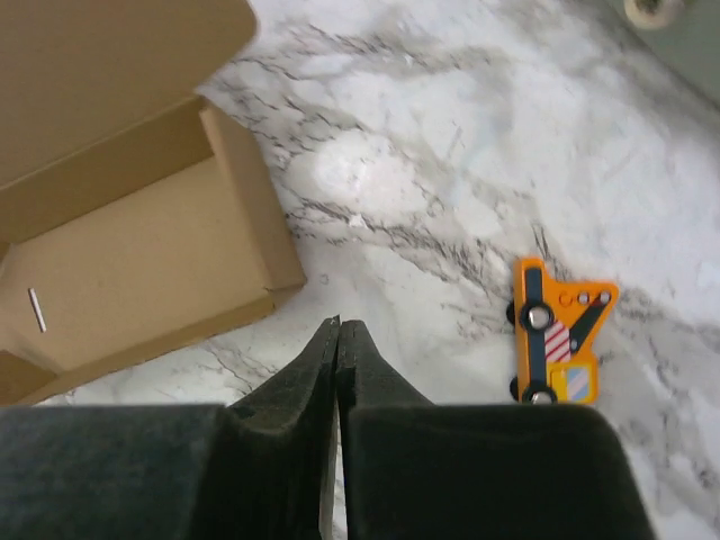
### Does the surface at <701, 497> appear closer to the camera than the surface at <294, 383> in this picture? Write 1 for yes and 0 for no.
0

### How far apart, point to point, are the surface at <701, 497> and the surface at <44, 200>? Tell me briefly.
Best guess: 0.374 m.

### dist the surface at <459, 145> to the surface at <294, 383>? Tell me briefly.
Just about 0.182 m.

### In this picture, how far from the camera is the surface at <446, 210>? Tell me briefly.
Estimated at 0.236 m.

